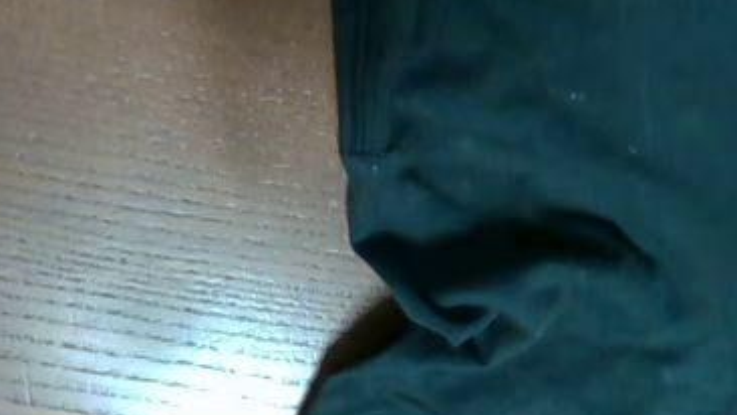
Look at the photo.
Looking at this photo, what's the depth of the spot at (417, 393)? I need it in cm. about 20.9 centimeters
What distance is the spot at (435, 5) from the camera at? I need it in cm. about 18.8 centimeters
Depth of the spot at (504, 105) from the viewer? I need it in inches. about 7.7 inches
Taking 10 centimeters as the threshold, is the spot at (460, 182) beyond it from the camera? yes
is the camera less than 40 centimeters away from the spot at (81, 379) yes
